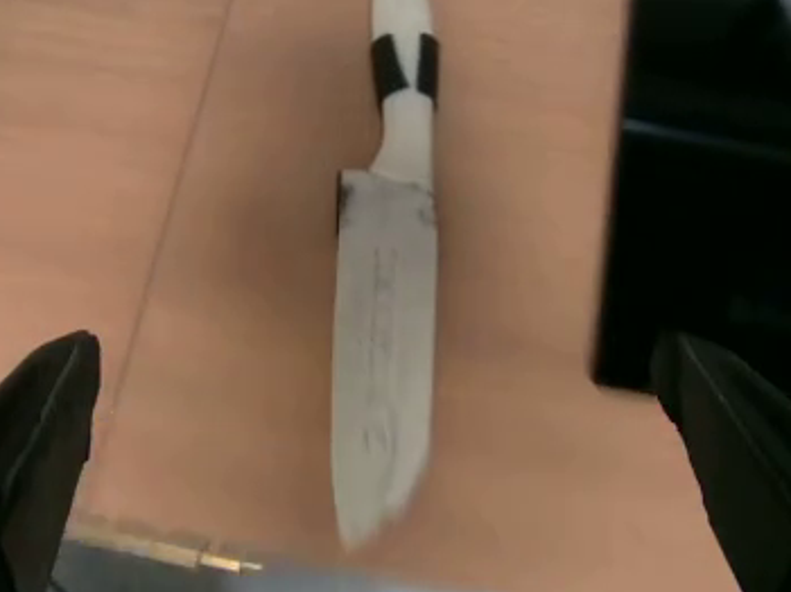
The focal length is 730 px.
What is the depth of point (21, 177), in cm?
35.3
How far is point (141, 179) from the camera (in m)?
0.352
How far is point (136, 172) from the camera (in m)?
0.353
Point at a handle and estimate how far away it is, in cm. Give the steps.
Position in the image: (407, 48)
Edges: (374, 75), (437, 75)
Size in the image = 437 - 374 = 63 px
True size: about 3.1 cm
Distance from the camera = focal length * true size / size in the image = 730 * 3.1 / 63 = 35.9 cm
